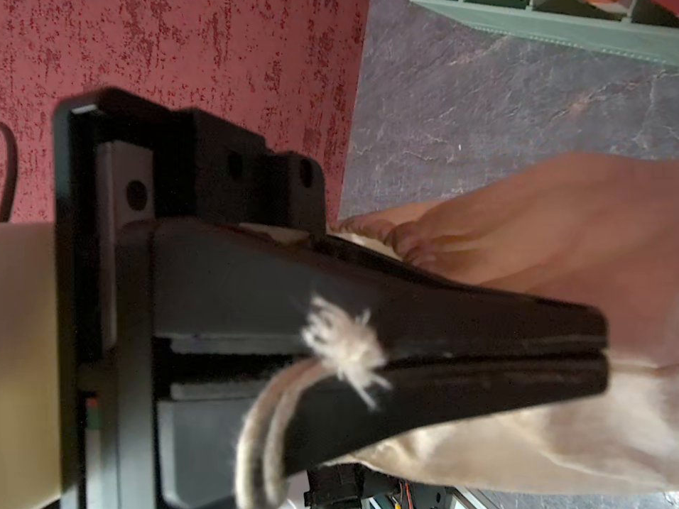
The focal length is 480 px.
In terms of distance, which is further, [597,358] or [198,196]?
[198,196]

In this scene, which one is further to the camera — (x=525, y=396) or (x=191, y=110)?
(x=191, y=110)

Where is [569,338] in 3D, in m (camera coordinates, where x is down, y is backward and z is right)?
(0.014, -0.081, 0.040)

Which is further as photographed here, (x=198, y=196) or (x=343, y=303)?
(x=198, y=196)

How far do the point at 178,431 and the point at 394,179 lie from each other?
56.7 cm

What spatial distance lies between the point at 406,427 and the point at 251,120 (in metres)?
0.70

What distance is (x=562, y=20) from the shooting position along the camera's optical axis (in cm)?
31.3

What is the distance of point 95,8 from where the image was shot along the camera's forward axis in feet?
2.02

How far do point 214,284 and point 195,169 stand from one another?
0.04 metres

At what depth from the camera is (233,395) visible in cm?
8.7

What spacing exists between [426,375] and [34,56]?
0.68 m

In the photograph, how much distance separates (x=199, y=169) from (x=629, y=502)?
389 millimetres

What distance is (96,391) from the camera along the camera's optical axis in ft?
0.32

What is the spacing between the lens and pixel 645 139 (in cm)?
34.7

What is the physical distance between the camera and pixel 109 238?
10.0cm

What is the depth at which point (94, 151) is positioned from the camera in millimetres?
102

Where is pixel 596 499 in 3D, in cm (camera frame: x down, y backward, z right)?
(18.6, -37.0, 21.0)

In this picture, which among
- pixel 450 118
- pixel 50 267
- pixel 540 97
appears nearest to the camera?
pixel 50 267

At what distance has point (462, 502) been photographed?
0.49 m

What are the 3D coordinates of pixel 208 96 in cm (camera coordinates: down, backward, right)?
(-20.6, -69.7, -18.2)

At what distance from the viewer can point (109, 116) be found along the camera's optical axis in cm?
10.1

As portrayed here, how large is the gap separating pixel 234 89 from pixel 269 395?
0.69 m

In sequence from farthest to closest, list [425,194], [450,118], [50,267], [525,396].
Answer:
[425,194] > [450,118] > [50,267] > [525,396]
